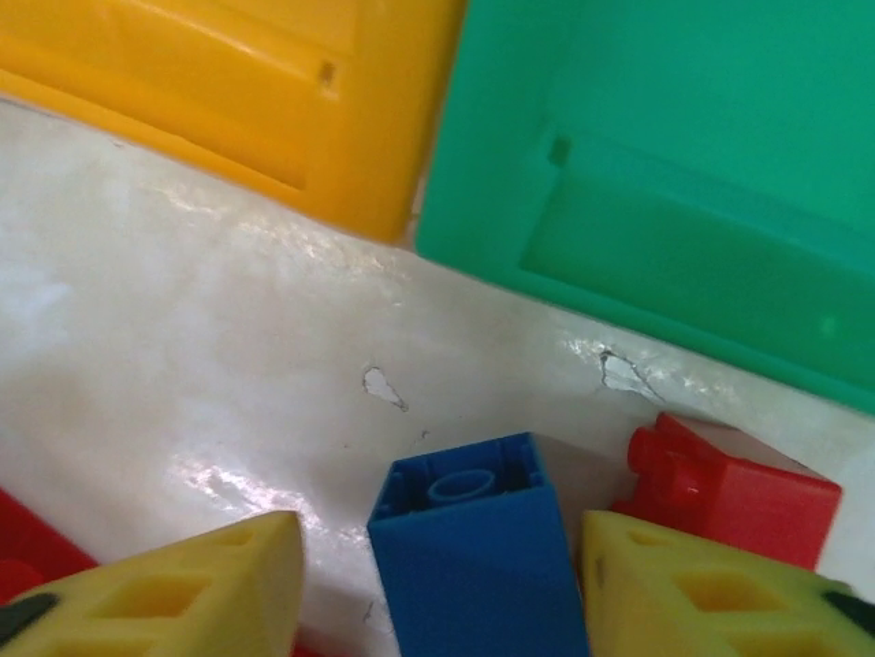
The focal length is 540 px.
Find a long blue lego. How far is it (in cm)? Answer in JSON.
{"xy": [466, 533], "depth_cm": 8.6}
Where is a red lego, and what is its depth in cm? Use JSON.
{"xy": [715, 485], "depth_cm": 8.6}
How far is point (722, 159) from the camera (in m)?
0.11
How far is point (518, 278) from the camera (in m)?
0.08
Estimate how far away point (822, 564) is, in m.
0.12
